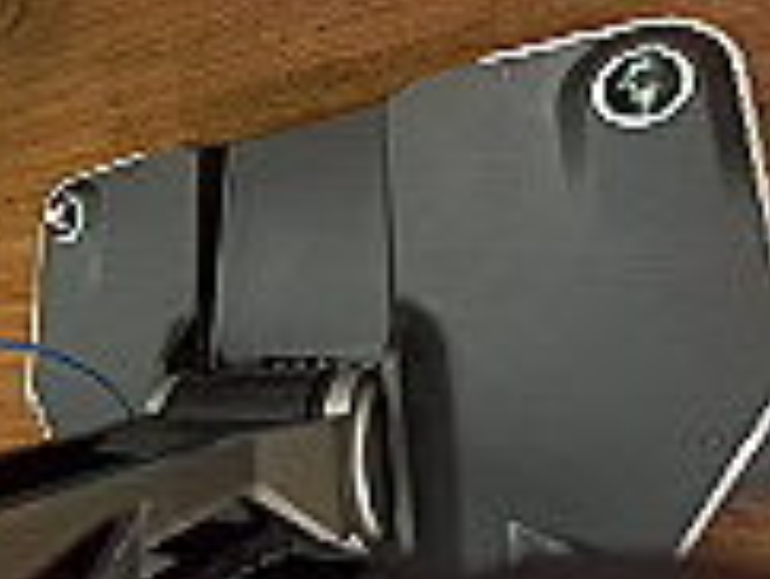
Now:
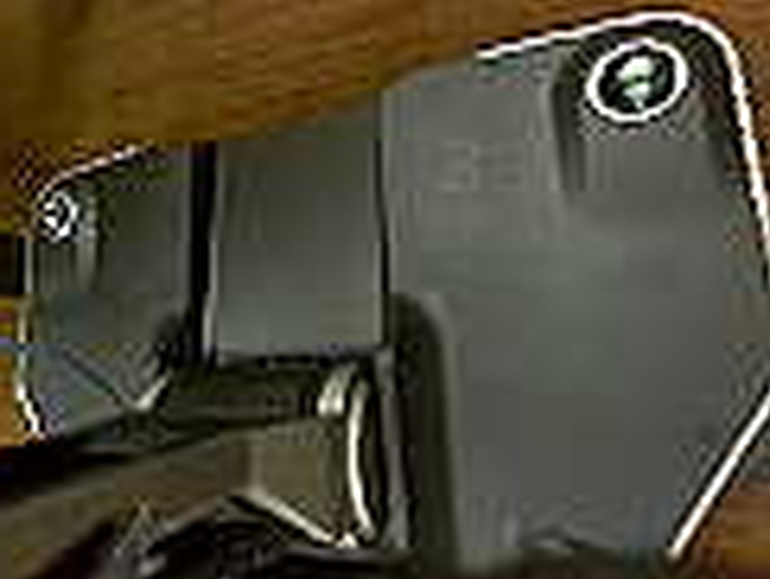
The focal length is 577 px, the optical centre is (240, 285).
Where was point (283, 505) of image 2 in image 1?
[288, 506]
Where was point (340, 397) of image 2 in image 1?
[346, 399]
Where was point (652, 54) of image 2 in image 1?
[658, 60]
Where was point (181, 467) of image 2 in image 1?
[193, 472]
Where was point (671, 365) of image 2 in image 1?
[676, 370]
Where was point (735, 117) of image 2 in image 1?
[741, 119]
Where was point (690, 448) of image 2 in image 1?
[696, 451]
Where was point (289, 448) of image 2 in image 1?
[298, 452]
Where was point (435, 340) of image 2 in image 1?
[442, 344]
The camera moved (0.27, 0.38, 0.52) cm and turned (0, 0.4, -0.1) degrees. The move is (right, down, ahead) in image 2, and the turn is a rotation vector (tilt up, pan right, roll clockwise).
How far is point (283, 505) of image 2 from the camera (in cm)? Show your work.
In image 1: (288, 506)
Lens distortion: small
With the camera's turn undone = (288, 506) rotated by (0, -0.4, 0.1) degrees = (284, 506)
Parallax in x = 284 − 283 = 1 px, too small to triangulate
Depth by eye ≈ 30.5 cm
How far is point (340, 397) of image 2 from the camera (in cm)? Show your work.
In image 1: (346, 399)
Lens distortion: small
With the camera's turn undone = (346, 399) rotated by (0, -0.4, 0.1) degrees = (342, 399)
Parallax in x = 342 − 340 = 2 px, too small to triangulate
Depth by eye ≈ 36.6 cm
